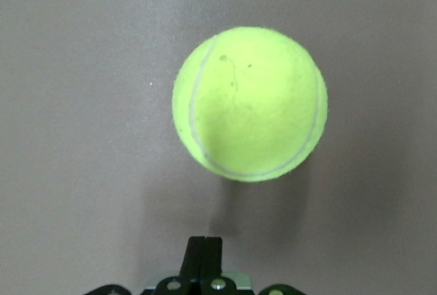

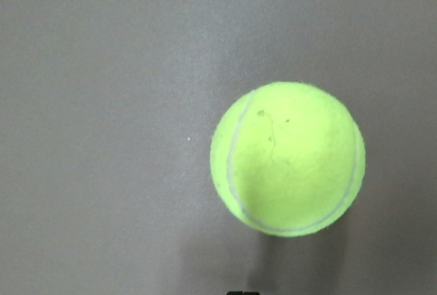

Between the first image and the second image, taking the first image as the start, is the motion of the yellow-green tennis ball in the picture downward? Yes.
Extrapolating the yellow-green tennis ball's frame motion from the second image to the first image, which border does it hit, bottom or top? Top.
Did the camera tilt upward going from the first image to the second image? Yes.
